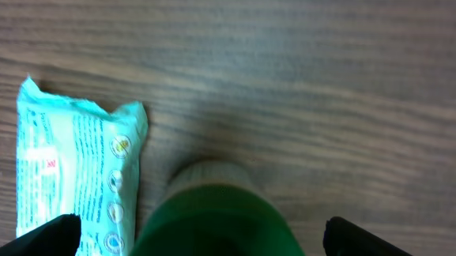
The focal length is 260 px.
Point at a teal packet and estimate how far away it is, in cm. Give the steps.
Position in the image: (80, 142)
Edge pixels: (16, 172), (137, 187)
Size in pixels = √((137 - 16)² + (187 - 172)²) = 122 px
Physical size ≈ 6.7 cm
Depth = focal length × physical size / size in pixels = 260 × 6.7 / 122 = 14.3 cm
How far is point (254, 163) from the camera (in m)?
0.163
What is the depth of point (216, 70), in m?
0.159
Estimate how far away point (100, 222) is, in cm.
14.4
